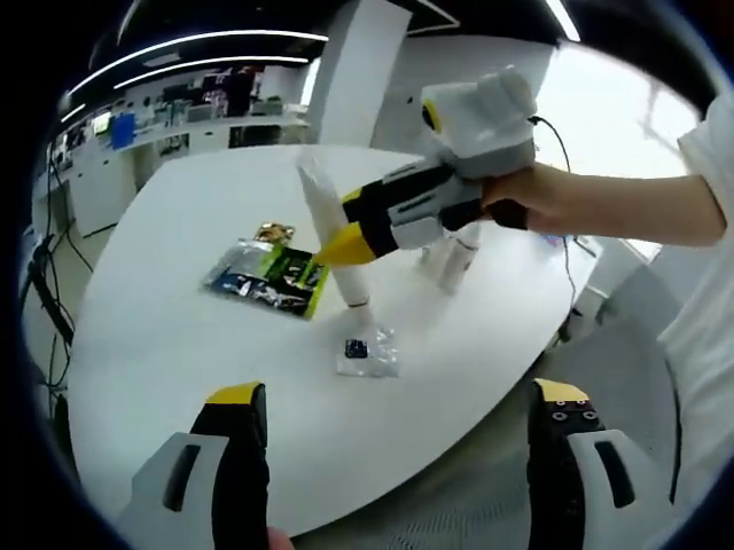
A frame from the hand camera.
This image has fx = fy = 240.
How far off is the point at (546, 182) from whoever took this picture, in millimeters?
133 mm.
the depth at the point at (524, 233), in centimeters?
72.7 cm.
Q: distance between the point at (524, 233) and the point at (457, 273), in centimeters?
56.3 cm.
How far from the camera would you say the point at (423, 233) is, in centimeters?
15.9 cm.
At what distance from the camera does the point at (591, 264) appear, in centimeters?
76.7 cm.
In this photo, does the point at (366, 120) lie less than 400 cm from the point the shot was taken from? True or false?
True.
